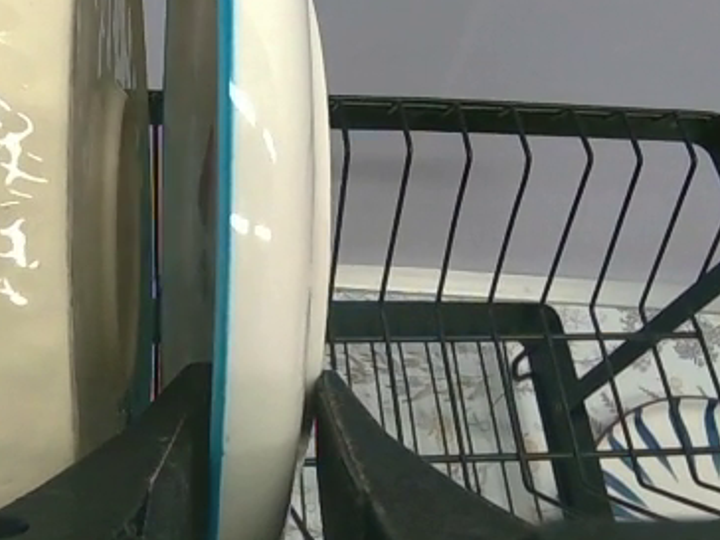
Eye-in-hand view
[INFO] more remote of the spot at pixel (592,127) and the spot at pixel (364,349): the spot at pixel (364,349)
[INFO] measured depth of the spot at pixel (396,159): 48 centimetres
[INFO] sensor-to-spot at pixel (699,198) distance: 52 centimetres
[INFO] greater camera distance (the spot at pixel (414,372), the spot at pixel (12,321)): the spot at pixel (414,372)
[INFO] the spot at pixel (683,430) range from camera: 52 centimetres
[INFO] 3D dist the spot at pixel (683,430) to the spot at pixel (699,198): 15 centimetres
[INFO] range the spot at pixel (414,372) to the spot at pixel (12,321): 43 centimetres
